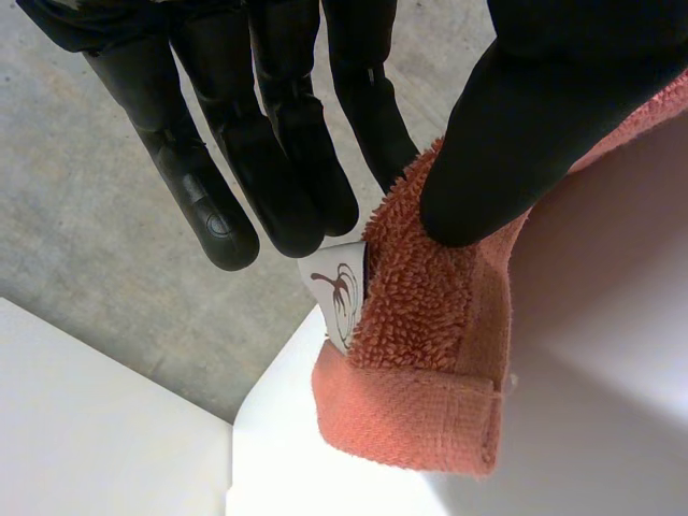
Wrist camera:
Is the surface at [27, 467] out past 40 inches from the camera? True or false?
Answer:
false
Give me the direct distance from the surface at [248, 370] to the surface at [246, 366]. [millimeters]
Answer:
8
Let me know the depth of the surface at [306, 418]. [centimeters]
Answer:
44.4
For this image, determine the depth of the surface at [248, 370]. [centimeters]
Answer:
64.7
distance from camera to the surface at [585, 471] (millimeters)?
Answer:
188
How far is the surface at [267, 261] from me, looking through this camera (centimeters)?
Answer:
62.4
